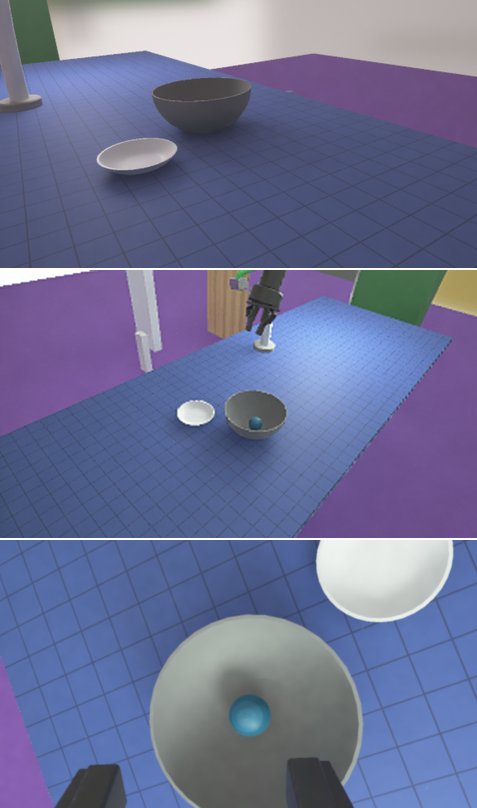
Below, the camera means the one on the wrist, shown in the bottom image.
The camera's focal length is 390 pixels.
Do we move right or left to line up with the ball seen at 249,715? Right.
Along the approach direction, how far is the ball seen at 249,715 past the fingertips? ~22.1 cm.
